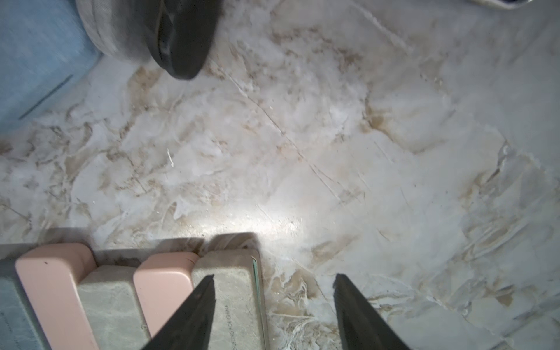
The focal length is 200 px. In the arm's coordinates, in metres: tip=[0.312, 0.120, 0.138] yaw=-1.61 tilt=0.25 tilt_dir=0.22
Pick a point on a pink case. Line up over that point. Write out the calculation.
Pink case: pixel (162, 276)
Going straight down, the gripper lands at: (284, 196)
Gap right in the image ≈ -0.131 m
Gap up in the image ≈ -0.079 m
Image right, in the arm's axes = (cos(yaw), sin(yaw)) = (cos(-1.61), sin(-1.61)) = (-0.039, -0.999)
Image up, in the arm's axes = (-sin(yaw), cos(yaw)) = (0.999, -0.039)
Move = gap right * image right + gap up * image up = -0.131 * (-0.039, -0.999) + (-0.079) * (0.999, -0.039) = (-0.074, 0.134) m
Target = tip + move = (0.312, 0.120) + (-0.074, 0.134) = (0.238, 0.254) m
Distance to move = sqrt((-0.074)^2 + 0.134^2) = 0.153 m
Lined up to begin with (within 0.02 m)? 0.153 >= 0.02, so no
